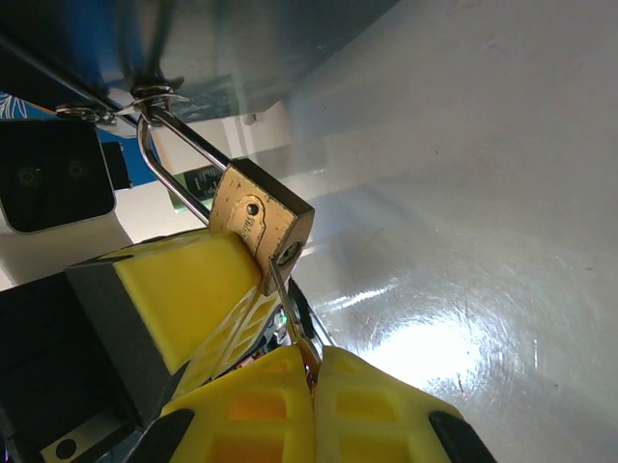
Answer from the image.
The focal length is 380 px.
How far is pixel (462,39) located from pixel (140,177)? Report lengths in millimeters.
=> about 701mm
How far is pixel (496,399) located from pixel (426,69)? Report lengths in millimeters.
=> about 97mm
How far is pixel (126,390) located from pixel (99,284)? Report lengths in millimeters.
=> about 43mm
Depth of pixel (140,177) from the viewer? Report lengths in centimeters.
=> about 69.4cm
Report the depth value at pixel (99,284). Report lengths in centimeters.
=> about 11.1cm
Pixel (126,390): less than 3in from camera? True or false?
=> false
